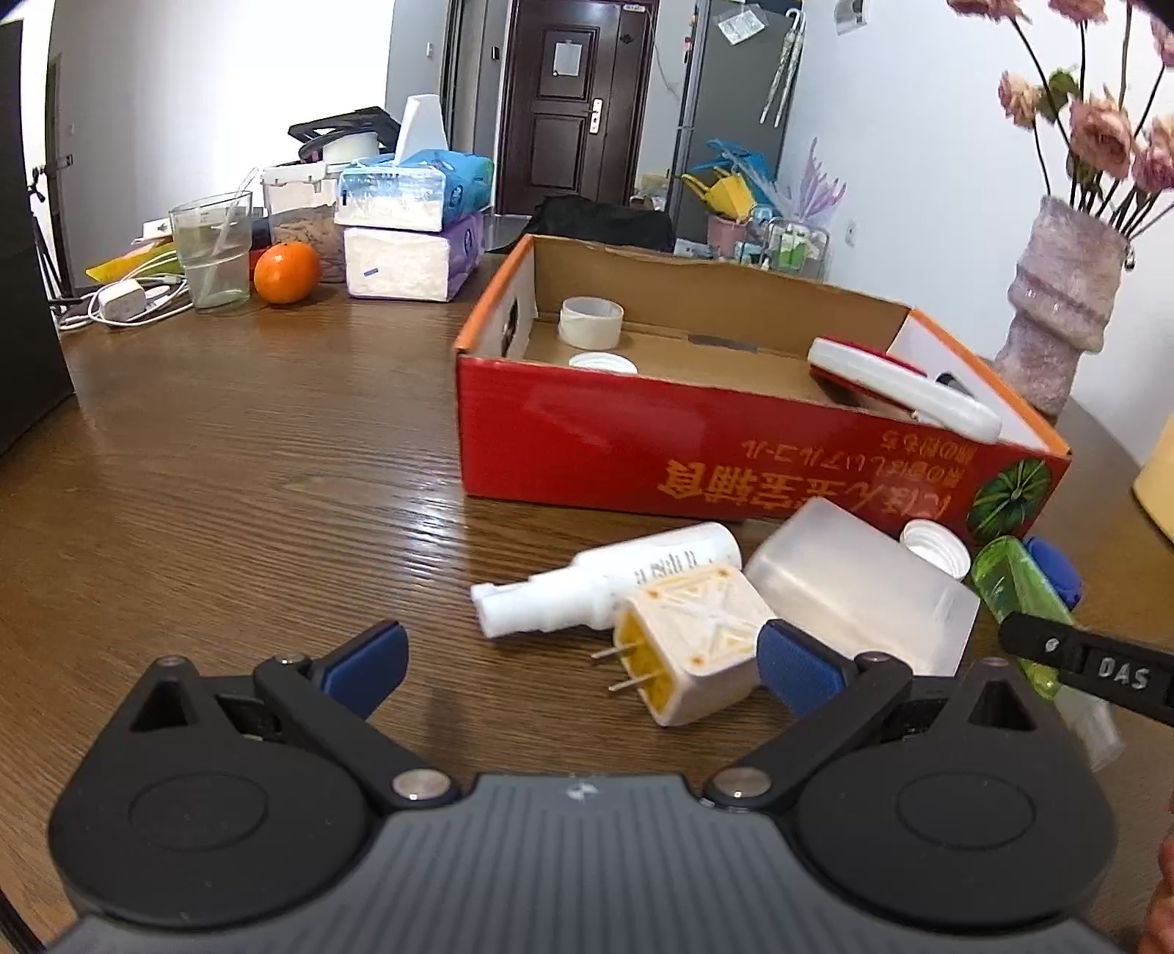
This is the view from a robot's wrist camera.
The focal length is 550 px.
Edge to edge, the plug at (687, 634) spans 5.1 cm.
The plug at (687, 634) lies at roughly 15.9 cm from the camera.
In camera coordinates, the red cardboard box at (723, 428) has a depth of 21.5 cm.
